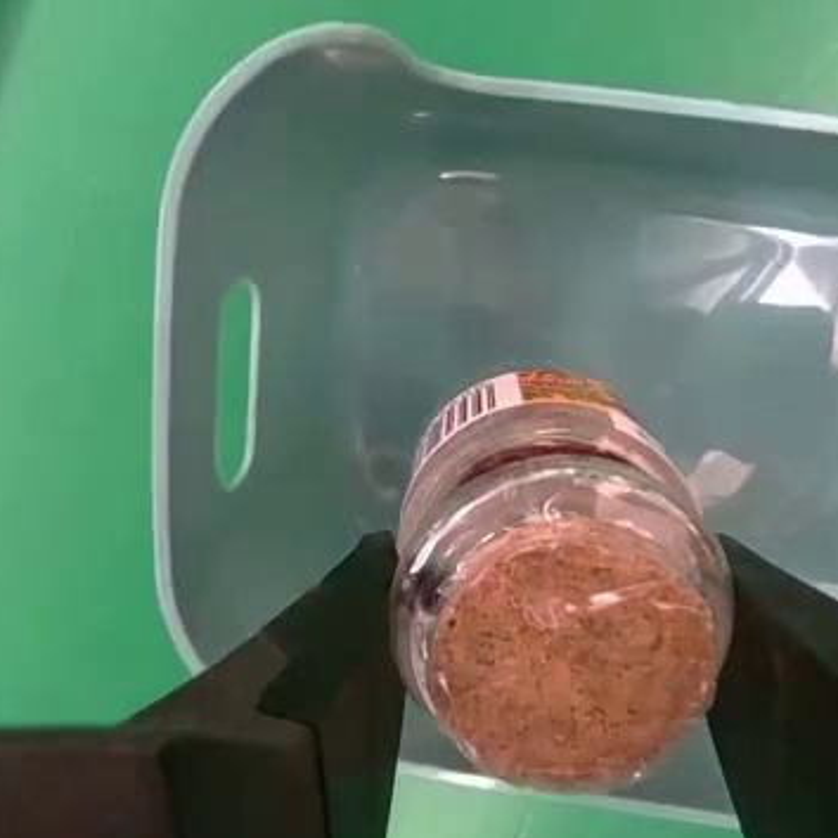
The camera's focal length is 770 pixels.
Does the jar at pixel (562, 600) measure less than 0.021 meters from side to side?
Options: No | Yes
No
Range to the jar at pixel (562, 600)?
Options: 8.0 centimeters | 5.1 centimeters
8.0 centimeters
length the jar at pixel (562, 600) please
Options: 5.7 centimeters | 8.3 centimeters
5.7 centimeters
